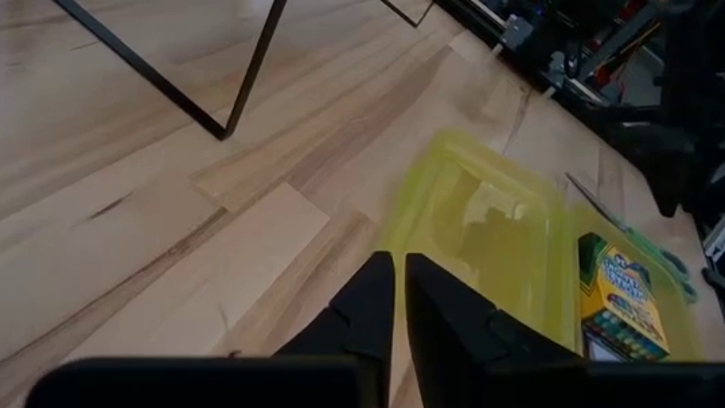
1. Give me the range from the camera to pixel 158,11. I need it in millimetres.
352 millimetres
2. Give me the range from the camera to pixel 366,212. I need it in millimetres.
326 millimetres
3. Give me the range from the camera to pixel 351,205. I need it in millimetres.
324 millimetres
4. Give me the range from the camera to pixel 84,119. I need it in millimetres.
256 millimetres
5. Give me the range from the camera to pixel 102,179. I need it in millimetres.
239 millimetres
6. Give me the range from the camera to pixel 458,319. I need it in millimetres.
71 millimetres
